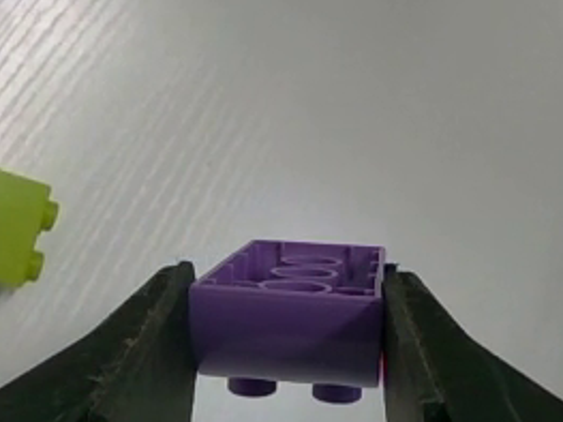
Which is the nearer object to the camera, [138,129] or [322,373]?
[322,373]

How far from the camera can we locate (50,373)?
0.10 m

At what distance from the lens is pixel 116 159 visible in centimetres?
29.7

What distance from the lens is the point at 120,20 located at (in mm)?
304

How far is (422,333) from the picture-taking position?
0.355 ft

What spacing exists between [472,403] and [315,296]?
0.05 m

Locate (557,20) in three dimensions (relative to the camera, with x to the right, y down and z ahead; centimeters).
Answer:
(14.0, -9.6, 41.4)

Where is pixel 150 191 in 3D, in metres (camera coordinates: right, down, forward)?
(-0.046, -0.007, 0.302)

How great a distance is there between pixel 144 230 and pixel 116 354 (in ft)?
0.65

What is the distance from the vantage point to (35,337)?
27.7 centimetres

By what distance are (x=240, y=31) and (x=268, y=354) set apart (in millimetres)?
209

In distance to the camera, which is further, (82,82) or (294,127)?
(294,127)

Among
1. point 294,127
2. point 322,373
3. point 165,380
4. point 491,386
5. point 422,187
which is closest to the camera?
point 491,386

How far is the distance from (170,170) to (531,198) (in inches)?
7.04

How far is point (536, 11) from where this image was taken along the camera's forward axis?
16.03 inches

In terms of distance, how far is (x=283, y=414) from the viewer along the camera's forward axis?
12.43 inches

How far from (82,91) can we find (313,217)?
10.0 cm

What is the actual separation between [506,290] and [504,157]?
0.06 m

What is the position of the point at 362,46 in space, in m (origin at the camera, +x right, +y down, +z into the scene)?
(0.035, -0.070, 0.354)

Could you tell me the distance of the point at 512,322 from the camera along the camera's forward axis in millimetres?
375

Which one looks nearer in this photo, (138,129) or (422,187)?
(138,129)

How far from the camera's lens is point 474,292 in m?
0.37

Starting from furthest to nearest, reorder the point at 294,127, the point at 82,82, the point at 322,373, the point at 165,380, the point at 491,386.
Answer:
the point at 294,127 → the point at 82,82 → the point at 322,373 → the point at 165,380 → the point at 491,386
